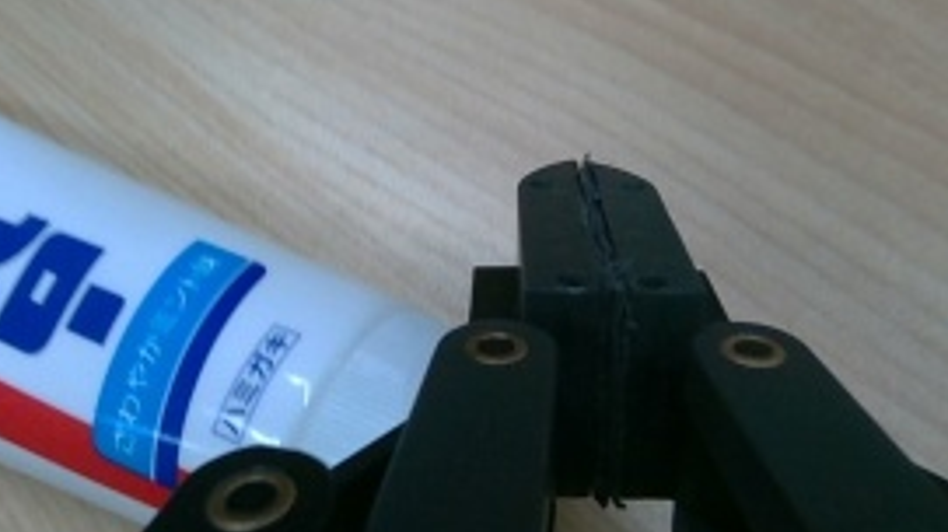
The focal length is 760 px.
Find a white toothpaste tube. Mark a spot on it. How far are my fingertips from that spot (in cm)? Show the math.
Where the fingertips would meet: at (576, 222), depth ≈ 11.2 cm
White toothpaste tube: at (19, 306), depth ≈ 11.7 cm
Forward = object depth - fingertip depth = 11.7 - 11.2 = 0.5 cm
Right of the fingertips ≈ -8.6 cm
Down from the fingertips ≈ 1.3 cm
Straight-line distance = √(forward² + right² + down²) = √(0.5² + (-8.6)² + 1.3²) = 8.7 cm
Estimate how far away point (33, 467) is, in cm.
11.8
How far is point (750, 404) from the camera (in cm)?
6.3
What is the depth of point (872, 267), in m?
0.134
